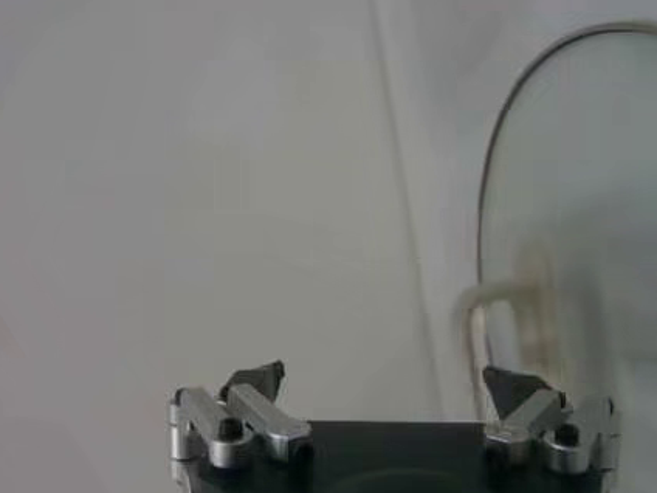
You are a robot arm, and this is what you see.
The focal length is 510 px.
1. Which is farther out, the point at [33, 444] or the point at [434, 210]?
A. the point at [434, 210]
B. the point at [33, 444]
B.
2. Can you estimate how far the point at [33, 444] is from the point at [214, 31]?
A. 282 mm
B. 156 mm
C. 512 mm
D. 927 mm
C.
3. So how far away from us is the point at [214, 31] in this picture?
A. 614 mm
B. 991 mm
A.
4. Work out how far the point at [178, 44] is from the camera's viewpoint.
A. 304 mm
B. 612 mm
C. 1231 mm
B.
